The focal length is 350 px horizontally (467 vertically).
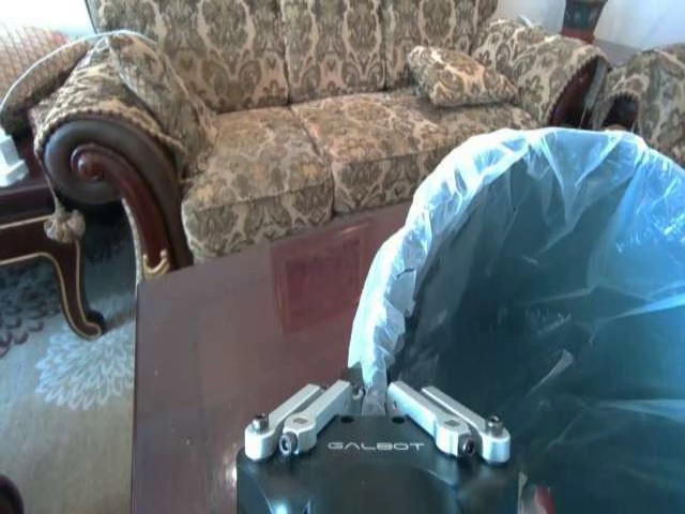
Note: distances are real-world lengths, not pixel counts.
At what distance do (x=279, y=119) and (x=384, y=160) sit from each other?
50.2 cm

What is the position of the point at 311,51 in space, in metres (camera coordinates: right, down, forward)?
(-0.168, -0.736, 1.625)

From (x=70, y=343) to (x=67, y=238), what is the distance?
0.391m

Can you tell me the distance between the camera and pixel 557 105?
1.601 metres

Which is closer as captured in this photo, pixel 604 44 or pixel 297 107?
pixel 297 107

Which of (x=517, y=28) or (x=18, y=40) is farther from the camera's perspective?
(x=517, y=28)

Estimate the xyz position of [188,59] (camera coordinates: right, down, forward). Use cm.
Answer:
(-65.7, -62.6, 142.8)

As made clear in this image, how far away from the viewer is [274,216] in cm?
121.3

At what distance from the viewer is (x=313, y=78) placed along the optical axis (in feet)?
5.424

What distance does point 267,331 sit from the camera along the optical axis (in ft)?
2.185

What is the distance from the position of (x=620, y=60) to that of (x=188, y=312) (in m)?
2.646

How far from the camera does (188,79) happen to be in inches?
56.82

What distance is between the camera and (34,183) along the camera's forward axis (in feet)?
3.297

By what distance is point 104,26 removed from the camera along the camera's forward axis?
1297 mm

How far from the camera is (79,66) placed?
1.191 metres

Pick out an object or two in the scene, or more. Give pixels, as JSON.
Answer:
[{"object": "bin", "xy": [535, 311]}]

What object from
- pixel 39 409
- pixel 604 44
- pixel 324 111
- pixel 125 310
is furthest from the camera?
pixel 604 44

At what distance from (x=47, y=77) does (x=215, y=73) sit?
565mm
